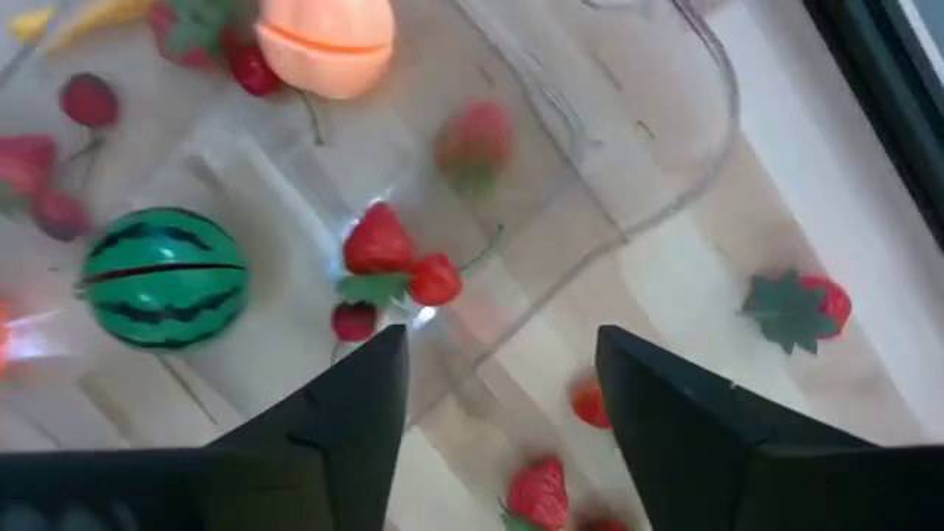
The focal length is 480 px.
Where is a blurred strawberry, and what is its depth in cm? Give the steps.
Pixel: (477, 140)
Edges: (450, 185), (498, 105)
Size in pixels = √((498 − 450)² + (185 − 105)²) = 93 px
Physical size ≈ 4.4 cm
Distance from the camera = focal length × physical size ÷ size in pixels = 480 × 4.4 ÷ 93 = 22.7 cm
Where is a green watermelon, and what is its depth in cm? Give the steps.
Pixel: (161, 276)
Edges: (165, 208), (165, 350)
Size in pixels = 350 − 208 = 142 px
Physical size ≈ 5.7 cm
Distance from the camera = focal length × physical size ÷ size in pixels = 480 × 5.7 ÷ 142 = 19.3 cm
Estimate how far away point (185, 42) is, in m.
0.21
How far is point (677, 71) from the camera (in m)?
0.23
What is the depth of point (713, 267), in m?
0.24
